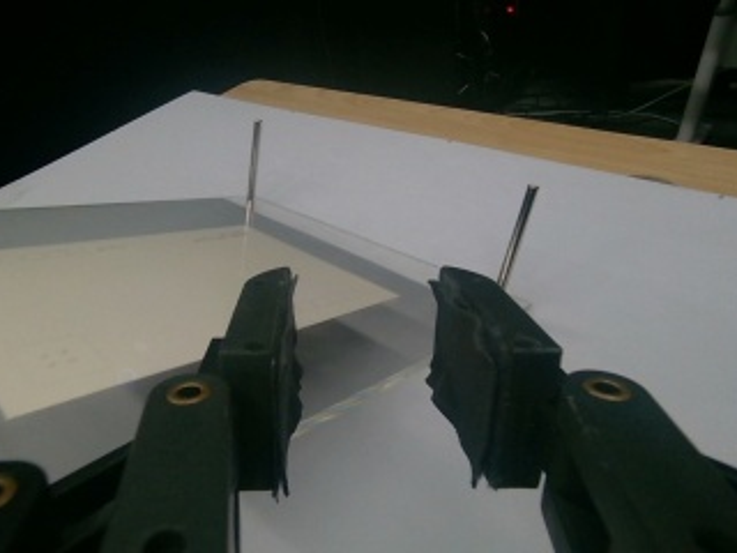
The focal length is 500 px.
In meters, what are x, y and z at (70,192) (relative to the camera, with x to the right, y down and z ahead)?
(-0.299, -0.084, 0.474)

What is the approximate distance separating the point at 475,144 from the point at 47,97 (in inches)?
32.99

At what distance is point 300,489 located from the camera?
223mm

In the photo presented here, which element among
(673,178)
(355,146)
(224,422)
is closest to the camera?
(224,422)

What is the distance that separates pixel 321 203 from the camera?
40.2 cm

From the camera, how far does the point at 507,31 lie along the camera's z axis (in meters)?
1.883

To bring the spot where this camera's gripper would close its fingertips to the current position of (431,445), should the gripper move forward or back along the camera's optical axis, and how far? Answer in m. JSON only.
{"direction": "forward", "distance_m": 0.121}

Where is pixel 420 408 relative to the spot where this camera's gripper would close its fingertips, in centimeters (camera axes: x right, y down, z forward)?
(2.7, 5.9, 13.7)

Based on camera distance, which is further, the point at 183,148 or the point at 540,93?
the point at 540,93

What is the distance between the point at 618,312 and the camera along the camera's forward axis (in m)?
0.283

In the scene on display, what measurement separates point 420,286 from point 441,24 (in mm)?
1525

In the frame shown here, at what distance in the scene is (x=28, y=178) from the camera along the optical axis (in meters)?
0.514

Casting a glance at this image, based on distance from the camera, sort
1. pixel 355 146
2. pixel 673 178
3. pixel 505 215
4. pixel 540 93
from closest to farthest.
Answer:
1. pixel 505 215
2. pixel 673 178
3. pixel 355 146
4. pixel 540 93

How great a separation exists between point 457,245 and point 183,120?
1.307ft

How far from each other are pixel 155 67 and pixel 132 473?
3.893 feet

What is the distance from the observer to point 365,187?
1.350 ft

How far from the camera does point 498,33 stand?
1839mm

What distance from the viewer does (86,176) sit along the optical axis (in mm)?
499

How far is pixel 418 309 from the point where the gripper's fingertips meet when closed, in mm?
189

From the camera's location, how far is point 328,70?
4.799 ft

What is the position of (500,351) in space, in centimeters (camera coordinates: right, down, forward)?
(1.9, 1.1, 7.5)

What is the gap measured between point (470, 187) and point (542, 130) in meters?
0.145

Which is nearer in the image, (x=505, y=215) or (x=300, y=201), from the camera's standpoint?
(x=505, y=215)

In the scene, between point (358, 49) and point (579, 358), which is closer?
point (579, 358)

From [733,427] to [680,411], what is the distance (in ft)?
0.061

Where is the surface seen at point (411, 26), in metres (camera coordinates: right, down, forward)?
(0.132, -0.789, 1.594)

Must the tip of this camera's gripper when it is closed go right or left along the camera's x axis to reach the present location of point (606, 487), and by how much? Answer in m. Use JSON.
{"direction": "right", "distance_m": 0.027}
